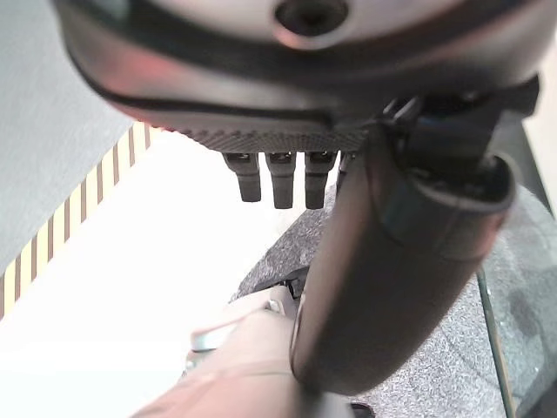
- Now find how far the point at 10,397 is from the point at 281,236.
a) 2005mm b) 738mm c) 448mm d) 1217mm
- b) 738mm
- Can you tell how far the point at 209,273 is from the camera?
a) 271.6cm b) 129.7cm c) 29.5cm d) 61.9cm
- d) 61.9cm
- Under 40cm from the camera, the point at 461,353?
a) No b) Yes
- a) No
